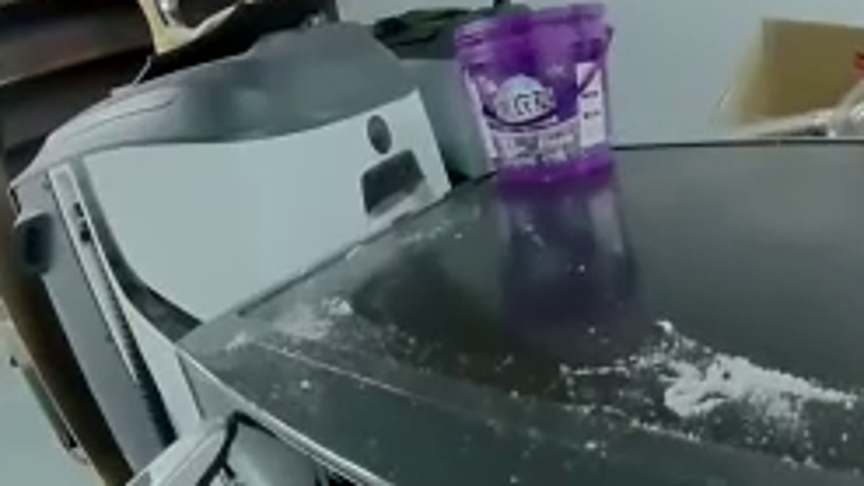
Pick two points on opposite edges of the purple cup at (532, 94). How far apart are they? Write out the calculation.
Actual size ≈ 14.4 cm
Edges: (466, 94), (606, 94)
Apparent size = 606 - 466 = 140 px
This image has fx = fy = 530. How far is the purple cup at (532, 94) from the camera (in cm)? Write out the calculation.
Distance = focal length · actual size / apparent size = 530 · 14.4 / 140 = 54.5 cm
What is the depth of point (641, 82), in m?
1.324
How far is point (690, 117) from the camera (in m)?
1.283
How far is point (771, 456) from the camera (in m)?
0.157
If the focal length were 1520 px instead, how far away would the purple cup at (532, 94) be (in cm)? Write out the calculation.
Distance = focal length · actual size / apparent size = 1520 · 14.4 / 140 = 156.3 cm
